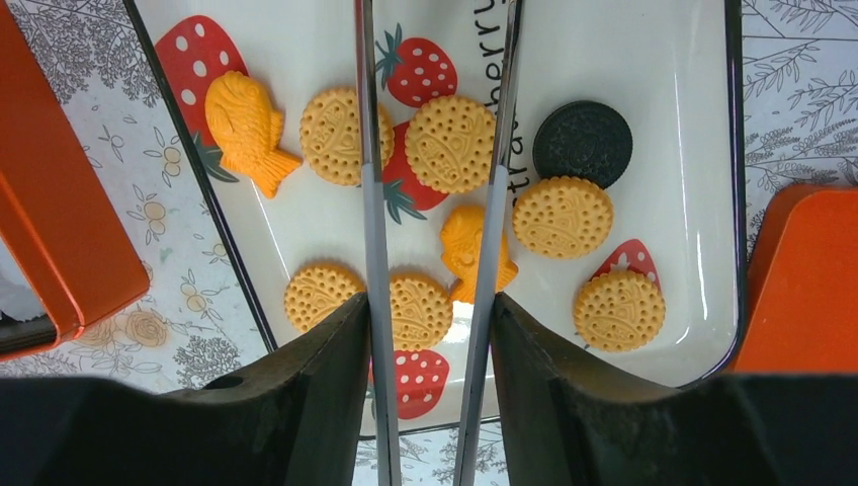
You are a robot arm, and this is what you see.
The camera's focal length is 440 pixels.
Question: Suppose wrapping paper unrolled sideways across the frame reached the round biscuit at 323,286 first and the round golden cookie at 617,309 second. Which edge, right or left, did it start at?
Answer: left

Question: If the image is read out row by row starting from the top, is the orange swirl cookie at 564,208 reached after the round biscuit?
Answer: no

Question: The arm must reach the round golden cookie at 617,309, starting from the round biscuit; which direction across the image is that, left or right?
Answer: right

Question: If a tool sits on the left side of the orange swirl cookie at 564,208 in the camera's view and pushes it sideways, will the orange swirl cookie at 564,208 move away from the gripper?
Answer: yes

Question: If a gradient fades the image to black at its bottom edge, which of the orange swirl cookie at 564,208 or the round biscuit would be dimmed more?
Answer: the round biscuit

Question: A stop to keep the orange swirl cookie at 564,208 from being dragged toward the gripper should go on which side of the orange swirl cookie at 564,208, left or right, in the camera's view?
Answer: left

